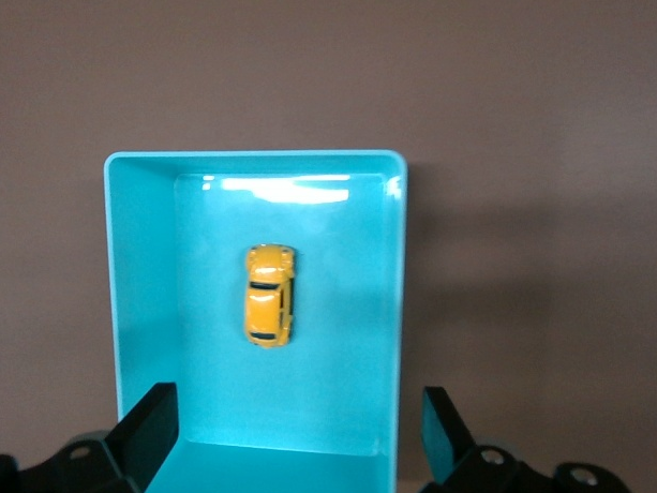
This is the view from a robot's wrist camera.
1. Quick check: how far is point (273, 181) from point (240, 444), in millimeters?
292
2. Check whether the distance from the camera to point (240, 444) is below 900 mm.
yes
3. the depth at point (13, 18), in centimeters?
43.5
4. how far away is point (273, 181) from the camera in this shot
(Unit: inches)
16.7
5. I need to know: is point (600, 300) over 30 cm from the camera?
yes
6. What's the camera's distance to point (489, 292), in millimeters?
413
